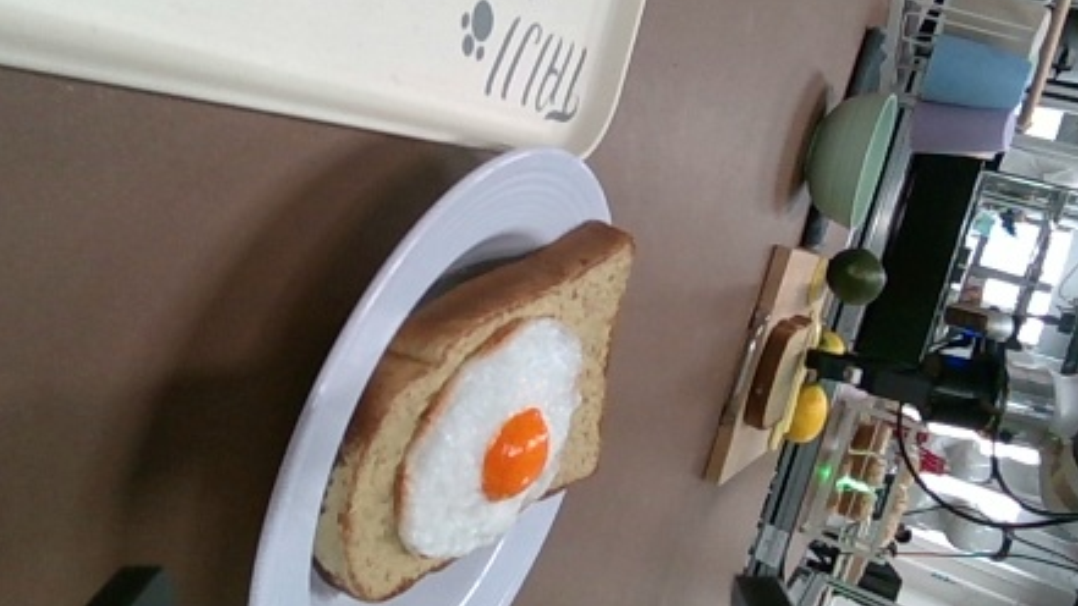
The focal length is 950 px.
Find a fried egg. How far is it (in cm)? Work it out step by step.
Position in the image: (485, 455)
Edge pixels: (436, 554), (553, 321)
Span in the image = √((553 − 436)² + (554 − 321)²) = 261 px
Real span ≈ 8.8 cm
Distance from the camera = focal length × real span ÷ span in the image = 950 × 8.8 ÷ 261 = 32.0 cm
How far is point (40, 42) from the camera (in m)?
0.174
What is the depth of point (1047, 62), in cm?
107.3
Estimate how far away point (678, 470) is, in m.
0.784
